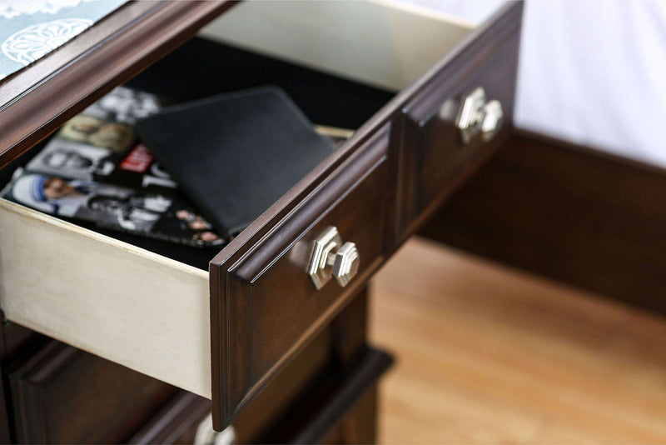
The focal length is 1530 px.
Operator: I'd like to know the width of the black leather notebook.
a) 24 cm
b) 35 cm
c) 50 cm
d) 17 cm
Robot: d
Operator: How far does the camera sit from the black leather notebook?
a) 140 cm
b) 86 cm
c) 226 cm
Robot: a
